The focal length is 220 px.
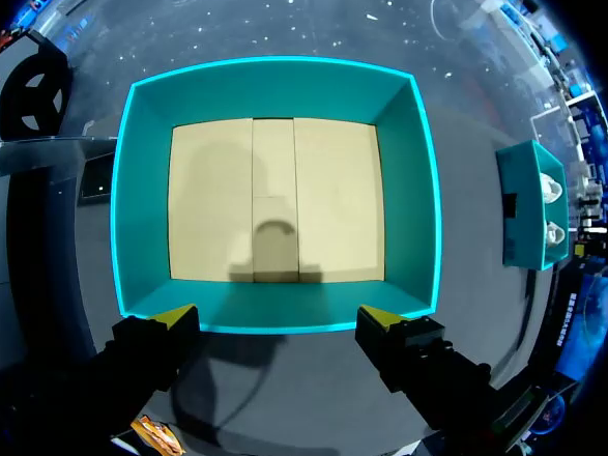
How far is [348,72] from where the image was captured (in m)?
0.22

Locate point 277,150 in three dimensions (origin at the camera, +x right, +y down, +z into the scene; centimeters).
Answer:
(-4.1, -12.1, 32.8)

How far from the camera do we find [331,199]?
33.8 centimetres

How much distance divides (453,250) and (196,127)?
1.750ft

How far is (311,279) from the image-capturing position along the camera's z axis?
33.4cm

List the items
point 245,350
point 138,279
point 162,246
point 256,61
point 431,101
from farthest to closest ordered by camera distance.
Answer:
1. point 431,101
2. point 245,350
3. point 162,246
4. point 138,279
5. point 256,61

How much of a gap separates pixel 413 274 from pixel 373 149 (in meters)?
0.21

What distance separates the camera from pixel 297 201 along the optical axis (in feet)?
1.09

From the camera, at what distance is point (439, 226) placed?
0.21 metres

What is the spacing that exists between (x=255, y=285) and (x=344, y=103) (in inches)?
11.96

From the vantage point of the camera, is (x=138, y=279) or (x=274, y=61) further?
(x=138, y=279)

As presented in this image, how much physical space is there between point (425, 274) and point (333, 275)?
0.15 meters

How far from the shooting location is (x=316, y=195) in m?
0.34

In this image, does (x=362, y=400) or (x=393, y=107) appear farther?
(x=362, y=400)

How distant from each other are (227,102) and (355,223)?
0.889 ft

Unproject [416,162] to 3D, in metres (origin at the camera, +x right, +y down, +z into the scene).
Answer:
(0.144, -0.083, 0.243)

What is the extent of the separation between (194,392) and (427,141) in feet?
1.92

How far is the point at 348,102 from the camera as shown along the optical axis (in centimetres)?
28.3

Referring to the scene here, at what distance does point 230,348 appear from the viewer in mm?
326

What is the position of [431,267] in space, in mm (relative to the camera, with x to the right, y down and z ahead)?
(149, 46, 222)

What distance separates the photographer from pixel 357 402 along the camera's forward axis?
1.155 feet

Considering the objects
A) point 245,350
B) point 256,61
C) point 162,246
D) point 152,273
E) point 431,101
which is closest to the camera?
point 256,61

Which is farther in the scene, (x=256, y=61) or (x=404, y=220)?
(x=404, y=220)
